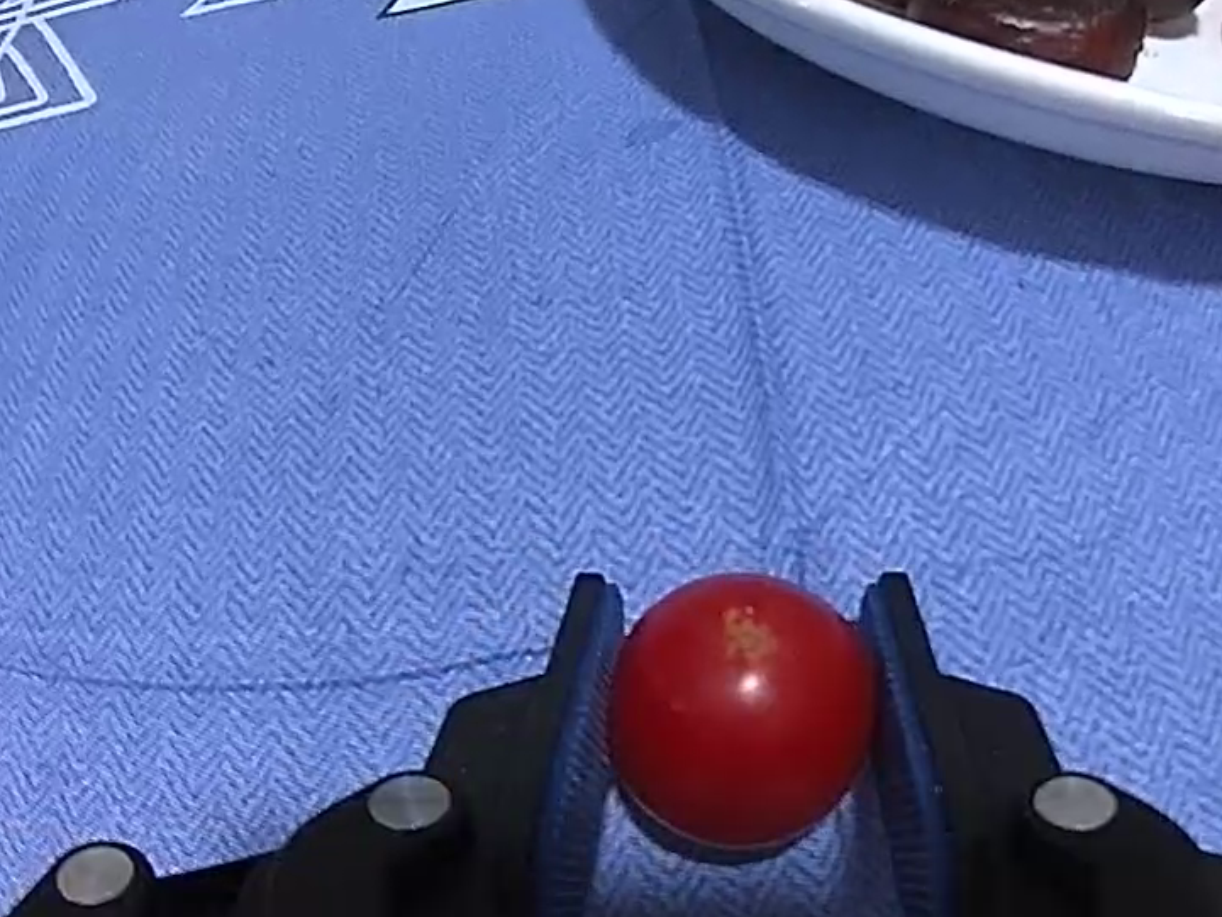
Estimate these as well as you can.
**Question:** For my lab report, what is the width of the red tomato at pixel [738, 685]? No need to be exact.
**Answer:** Approximately 0.03 metres

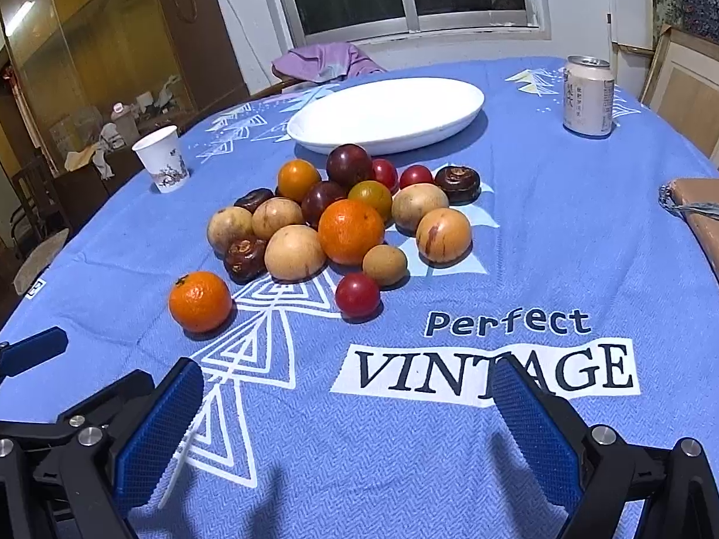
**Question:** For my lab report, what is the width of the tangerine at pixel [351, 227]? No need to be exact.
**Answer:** Approximately 0.05 metres

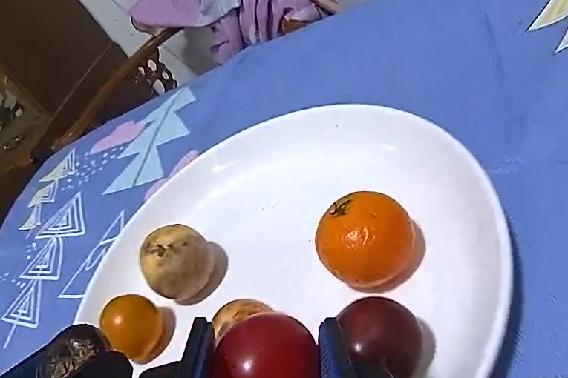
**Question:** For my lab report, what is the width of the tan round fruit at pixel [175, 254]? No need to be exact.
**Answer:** Approximately 0.05 metres

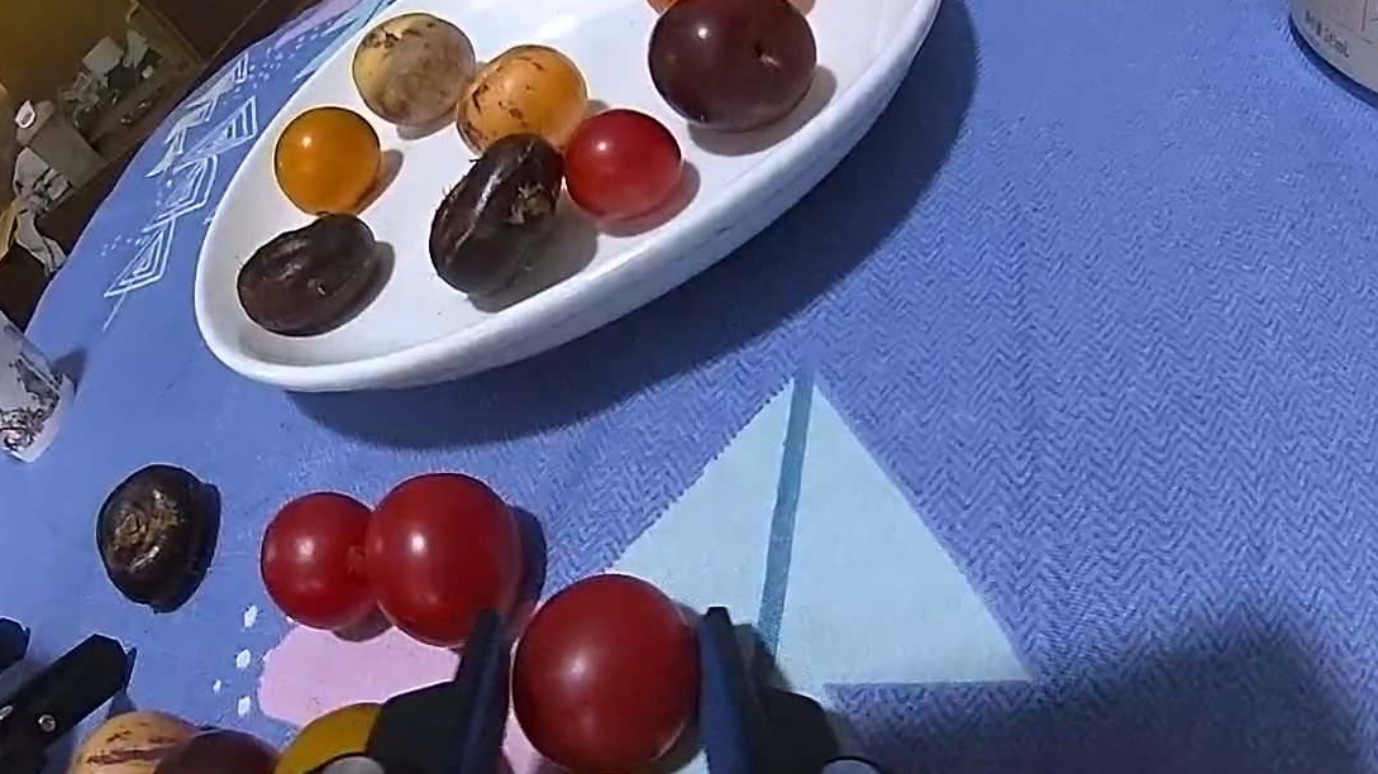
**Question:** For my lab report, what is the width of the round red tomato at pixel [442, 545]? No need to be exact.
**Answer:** Approximately 0.03 metres

